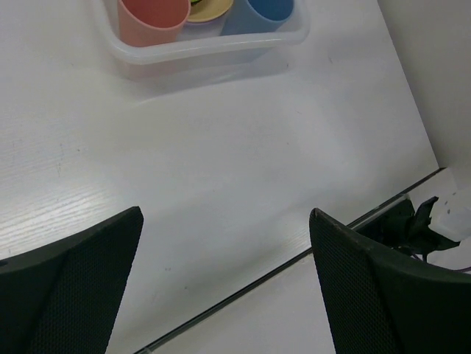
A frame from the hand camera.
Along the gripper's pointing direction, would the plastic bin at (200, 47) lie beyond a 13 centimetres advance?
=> Yes.
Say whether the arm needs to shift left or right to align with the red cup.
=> Left.
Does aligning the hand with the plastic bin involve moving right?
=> No.
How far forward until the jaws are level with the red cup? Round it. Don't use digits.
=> Thirty-five centimetres.
